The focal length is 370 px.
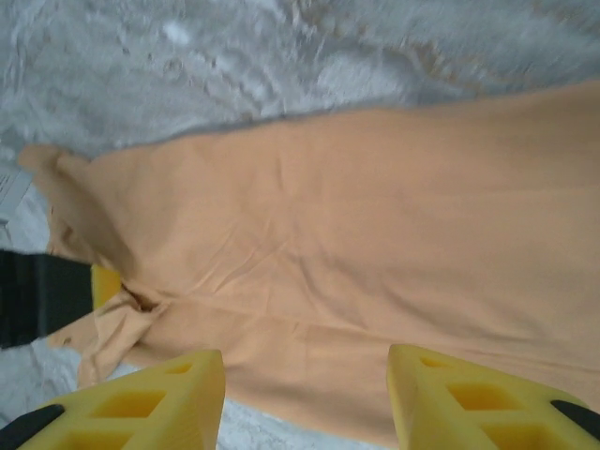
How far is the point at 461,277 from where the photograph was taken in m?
0.187

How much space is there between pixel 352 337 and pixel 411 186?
3.84 inches

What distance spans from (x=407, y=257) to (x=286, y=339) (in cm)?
10.2

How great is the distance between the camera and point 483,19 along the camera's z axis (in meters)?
0.173

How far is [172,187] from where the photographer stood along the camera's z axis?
0.295m

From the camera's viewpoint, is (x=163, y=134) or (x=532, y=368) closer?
(x=532, y=368)

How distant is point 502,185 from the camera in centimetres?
17.5

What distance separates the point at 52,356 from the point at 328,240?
0.401 metres

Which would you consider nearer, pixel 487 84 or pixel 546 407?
pixel 546 407

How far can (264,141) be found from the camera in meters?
0.244

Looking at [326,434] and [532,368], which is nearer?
[532,368]

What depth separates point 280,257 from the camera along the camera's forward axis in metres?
0.244

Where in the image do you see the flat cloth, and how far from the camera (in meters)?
(375, 234), 0.210 meters

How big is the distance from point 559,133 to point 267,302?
19.1 centimetres

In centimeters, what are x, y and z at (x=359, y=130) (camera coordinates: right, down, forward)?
(3.3, -5.4, 21.0)

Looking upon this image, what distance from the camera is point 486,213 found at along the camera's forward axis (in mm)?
179

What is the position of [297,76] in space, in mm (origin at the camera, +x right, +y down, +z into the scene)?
(-2, -93, 228)

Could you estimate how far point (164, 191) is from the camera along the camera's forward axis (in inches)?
11.83
